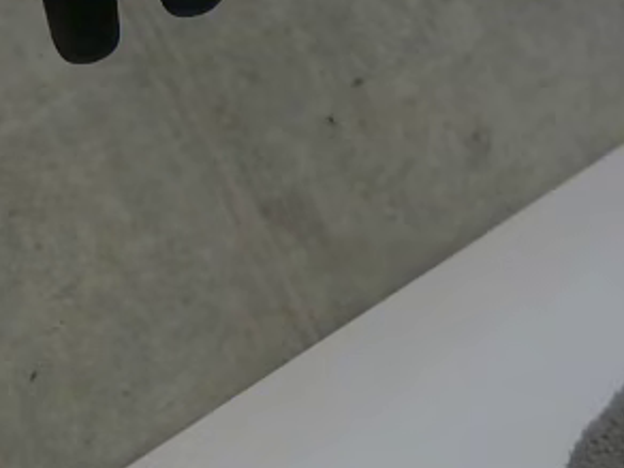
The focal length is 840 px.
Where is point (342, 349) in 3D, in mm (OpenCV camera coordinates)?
(23, 88, 639)

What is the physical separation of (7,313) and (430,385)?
0.313 meters

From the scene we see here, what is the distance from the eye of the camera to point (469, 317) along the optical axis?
0.572m

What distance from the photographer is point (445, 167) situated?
2.448ft

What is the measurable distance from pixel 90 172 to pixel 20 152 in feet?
0.175

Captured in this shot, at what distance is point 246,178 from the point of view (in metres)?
0.675

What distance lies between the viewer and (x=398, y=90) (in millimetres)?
729

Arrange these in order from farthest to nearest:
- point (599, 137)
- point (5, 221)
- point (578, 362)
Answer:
point (599, 137)
point (5, 221)
point (578, 362)

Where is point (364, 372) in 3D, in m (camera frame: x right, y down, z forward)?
(0.035, 0.095, 0.569)

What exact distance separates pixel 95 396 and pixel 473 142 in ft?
1.271

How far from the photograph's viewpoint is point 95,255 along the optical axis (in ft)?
2.055

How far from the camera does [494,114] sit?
2.511 feet

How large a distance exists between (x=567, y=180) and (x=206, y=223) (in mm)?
339

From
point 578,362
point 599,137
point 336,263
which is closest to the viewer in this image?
point 578,362

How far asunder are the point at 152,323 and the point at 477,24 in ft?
1.240

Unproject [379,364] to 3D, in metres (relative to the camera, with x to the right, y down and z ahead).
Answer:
(0.045, 0.089, 0.569)

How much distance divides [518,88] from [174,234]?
1.097 ft

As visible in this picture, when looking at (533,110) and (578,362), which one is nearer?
(578,362)

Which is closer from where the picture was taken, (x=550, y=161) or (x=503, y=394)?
(x=503, y=394)

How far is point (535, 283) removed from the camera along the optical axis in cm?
57.4

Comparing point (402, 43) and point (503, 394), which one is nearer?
point (503, 394)

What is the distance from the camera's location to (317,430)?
0.510 meters

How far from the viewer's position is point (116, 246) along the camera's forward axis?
632 mm
